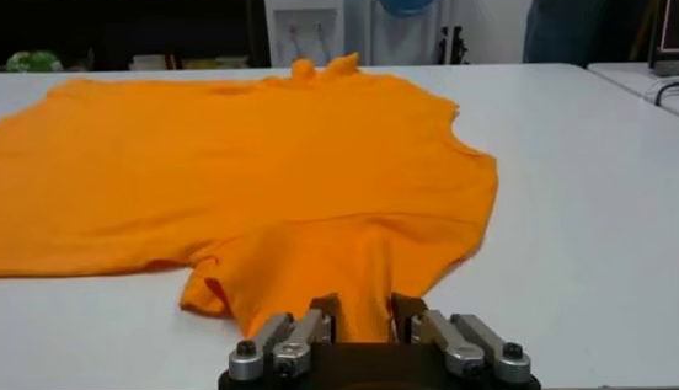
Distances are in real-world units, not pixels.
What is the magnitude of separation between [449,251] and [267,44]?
1.80 m

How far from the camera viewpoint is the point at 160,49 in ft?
6.37

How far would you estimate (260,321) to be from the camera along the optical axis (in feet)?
0.70

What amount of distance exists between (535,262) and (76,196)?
14.00 inches

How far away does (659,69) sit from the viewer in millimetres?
591

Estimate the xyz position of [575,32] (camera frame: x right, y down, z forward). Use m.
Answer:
(0.503, -0.346, 0.857)

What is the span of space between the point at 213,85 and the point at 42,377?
0.47 m

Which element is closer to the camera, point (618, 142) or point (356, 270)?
point (356, 270)

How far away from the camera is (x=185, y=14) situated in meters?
1.87

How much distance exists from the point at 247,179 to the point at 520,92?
40.2 centimetres

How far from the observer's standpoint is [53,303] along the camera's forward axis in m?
0.23

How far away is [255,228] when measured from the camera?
0.29m

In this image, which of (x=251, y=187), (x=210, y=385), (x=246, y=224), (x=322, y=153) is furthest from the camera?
(x=322, y=153)

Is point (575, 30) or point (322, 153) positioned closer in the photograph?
point (322, 153)

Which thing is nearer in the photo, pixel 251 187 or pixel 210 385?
pixel 210 385

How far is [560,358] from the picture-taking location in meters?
0.19

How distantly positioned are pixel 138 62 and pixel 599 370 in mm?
2103

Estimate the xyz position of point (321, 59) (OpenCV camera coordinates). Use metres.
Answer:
(-0.072, -0.547, 1.656)

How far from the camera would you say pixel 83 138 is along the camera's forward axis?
446 mm

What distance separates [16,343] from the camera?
0.686 feet

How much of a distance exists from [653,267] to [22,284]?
392mm

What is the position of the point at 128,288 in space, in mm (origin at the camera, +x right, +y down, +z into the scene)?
(-127, 57, 242)

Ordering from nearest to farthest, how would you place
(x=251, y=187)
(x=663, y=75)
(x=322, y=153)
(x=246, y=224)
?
(x=246, y=224) → (x=251, y=187) → (x=322, y=153) → (x=663, y=75)
